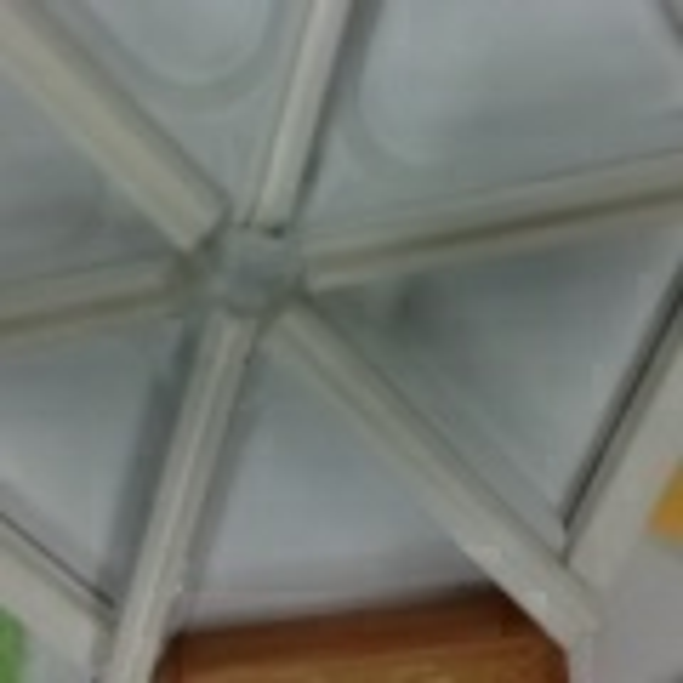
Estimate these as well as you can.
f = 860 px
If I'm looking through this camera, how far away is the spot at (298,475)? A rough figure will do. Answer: about 17 cm
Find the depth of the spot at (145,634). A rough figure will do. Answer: about 17 cm
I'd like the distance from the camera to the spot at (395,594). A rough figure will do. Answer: about 18 cm
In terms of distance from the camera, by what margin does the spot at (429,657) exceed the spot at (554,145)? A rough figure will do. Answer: about 3 cm
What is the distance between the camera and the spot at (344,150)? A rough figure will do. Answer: about 14 cm
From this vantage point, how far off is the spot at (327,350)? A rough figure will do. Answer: about 14 cm
